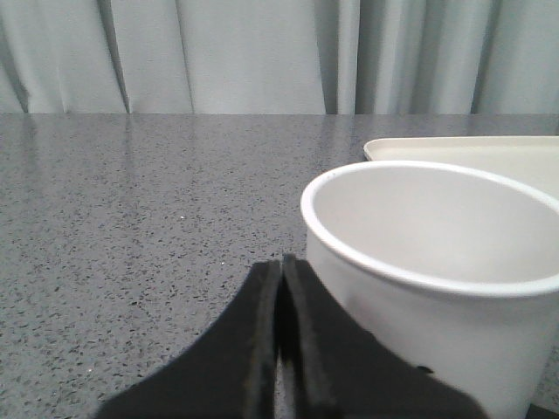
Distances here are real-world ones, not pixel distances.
- Euclidean distance point [116, 382] to point [335, 330]: 146 millimeters.
- camera-to-point [335, 330] distance: 77 millimeters.
- nearer to lens (point [254, 236] / point [116, 382]): Point [116, 382].
- point [399, 187] z distance from camera: 194 millimeters.
- distance camera to point [76, 111]: 581 millimeters.
- lens-to-point [490, 182] distance: 178 millimeters.
- point [254, 236]–point [41, 263] distance: 132 millimeters.
